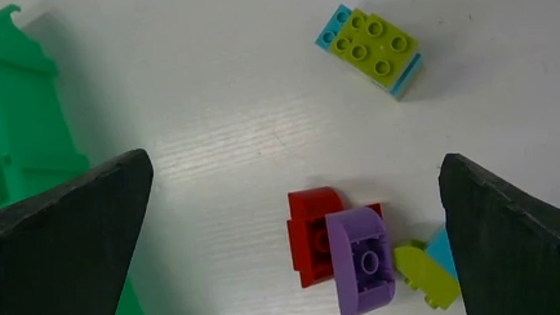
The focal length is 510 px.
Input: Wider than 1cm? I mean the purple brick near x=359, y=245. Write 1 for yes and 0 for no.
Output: 1
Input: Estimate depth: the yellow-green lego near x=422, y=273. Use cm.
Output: approx. 30.9cm
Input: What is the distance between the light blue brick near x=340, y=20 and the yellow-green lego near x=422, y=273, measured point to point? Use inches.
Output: approx. 6.6in
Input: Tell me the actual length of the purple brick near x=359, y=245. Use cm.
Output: approx. 5.9cm
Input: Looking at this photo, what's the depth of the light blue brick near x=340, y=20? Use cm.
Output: approx. 33.5cm
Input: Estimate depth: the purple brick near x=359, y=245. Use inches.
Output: approx. 12.0in
